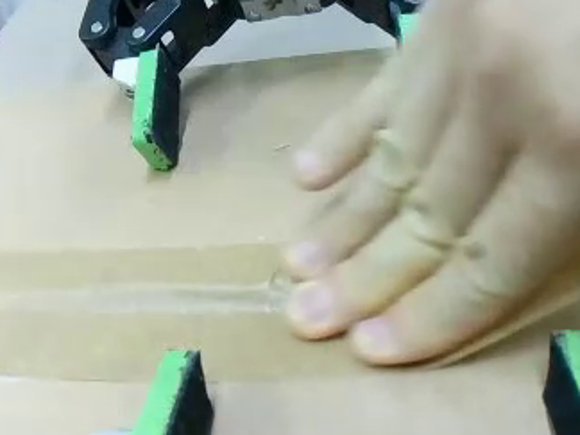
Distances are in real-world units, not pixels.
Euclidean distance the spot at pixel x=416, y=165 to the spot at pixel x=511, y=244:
3.3 cm
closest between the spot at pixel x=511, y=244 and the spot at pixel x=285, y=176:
The spot at pixel x=511, y=244
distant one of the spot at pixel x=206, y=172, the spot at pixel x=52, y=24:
The spot at pixel x=52, y=24
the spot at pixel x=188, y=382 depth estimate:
13.3 cm
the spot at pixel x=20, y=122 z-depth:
26.5 cm
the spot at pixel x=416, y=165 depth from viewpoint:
15.2 cm
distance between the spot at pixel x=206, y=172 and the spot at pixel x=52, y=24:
42.9 cm
